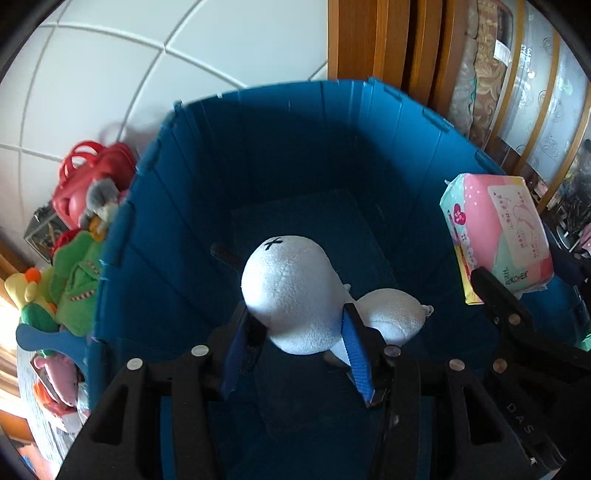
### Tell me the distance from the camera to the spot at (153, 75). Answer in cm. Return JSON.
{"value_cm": 36.2}

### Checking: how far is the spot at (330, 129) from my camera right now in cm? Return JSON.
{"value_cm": 38.0}

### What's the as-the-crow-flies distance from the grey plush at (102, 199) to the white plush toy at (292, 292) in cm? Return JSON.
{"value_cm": 48.9}

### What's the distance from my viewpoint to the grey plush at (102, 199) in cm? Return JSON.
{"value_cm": 34.8}

